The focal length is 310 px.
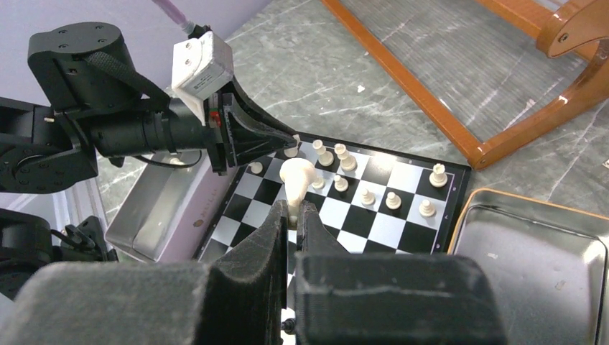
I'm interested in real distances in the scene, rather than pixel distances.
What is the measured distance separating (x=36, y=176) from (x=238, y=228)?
204 millimetres

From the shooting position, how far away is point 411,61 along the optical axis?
438mm

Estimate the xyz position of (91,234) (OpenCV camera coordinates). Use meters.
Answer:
(-0.343, 0.100, 0.484)

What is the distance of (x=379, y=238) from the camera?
0.326 metres

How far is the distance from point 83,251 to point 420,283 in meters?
0.544

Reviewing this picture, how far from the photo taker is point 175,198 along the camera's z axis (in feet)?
1.538

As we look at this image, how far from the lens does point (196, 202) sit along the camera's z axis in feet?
1.305

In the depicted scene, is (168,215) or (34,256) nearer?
(34,256)

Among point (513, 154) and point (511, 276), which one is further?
point (513, 154)

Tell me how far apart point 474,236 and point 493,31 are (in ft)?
0.936

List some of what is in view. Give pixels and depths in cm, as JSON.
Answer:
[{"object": "orange-rimmed tray", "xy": [531, 266], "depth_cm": 28.2}]

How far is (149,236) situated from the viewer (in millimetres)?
452

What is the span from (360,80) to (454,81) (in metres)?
0.126

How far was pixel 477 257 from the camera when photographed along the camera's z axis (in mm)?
300

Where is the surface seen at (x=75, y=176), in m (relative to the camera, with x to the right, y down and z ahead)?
(-0.219, 0.005, 0.288)

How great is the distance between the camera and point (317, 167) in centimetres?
39.3

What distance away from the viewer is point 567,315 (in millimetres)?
258

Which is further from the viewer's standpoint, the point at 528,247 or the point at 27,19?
the point at 27,19
